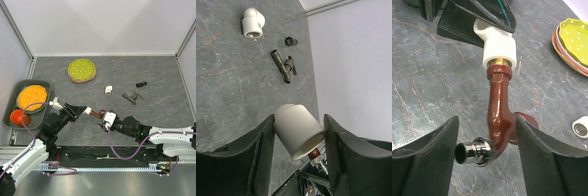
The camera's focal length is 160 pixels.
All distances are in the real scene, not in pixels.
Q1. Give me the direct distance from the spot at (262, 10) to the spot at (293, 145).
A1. roughly 0.41 meters

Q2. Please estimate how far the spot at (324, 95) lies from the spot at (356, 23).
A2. roughly 0.41 meters

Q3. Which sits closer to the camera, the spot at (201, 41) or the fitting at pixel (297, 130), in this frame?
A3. the fitting at pixel (297, 130)

